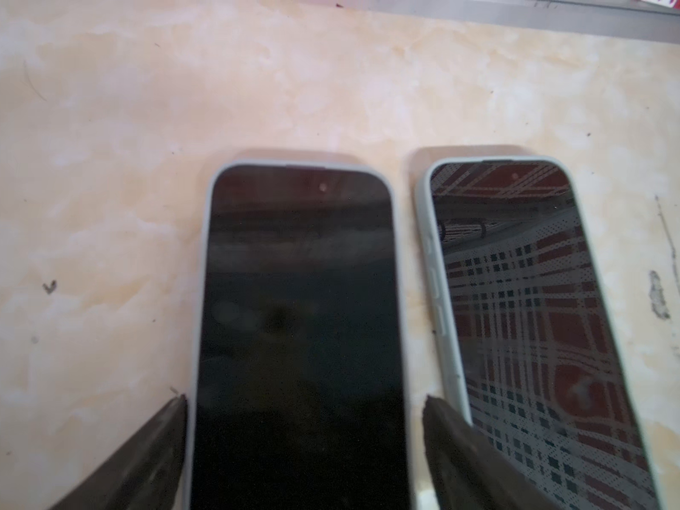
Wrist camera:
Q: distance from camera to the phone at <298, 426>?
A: approx. 9.1 cm
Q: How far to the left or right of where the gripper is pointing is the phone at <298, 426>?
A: 0.2 cm left
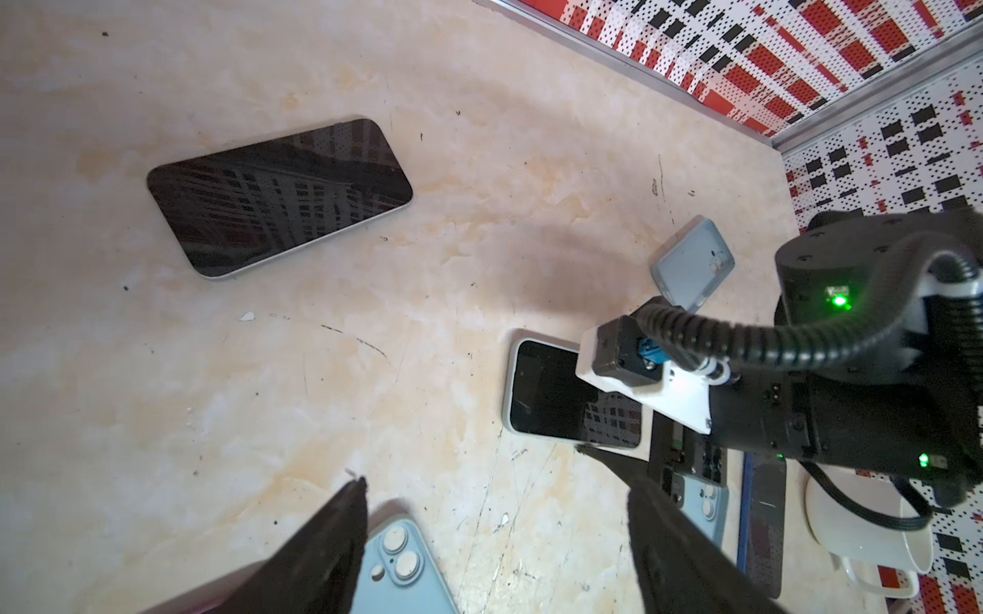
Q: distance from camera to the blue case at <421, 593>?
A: approx. 22.7 cm
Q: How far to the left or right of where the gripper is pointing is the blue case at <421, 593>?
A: 5.0 cm left
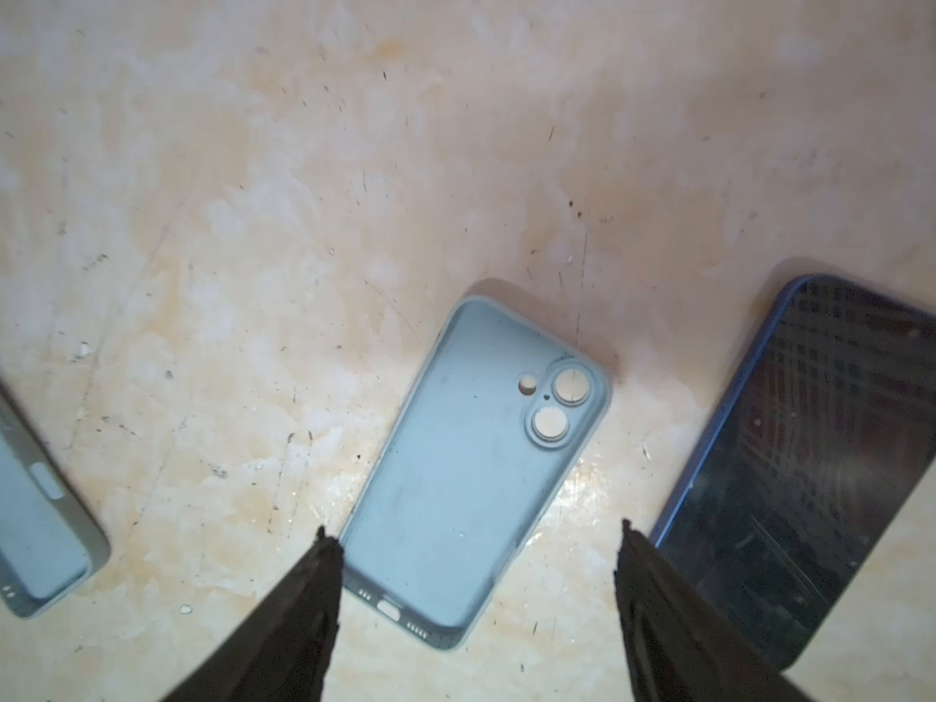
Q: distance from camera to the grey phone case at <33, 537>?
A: approx. 22.5 cm
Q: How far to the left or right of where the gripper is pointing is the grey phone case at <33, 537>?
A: 25.5 cm left
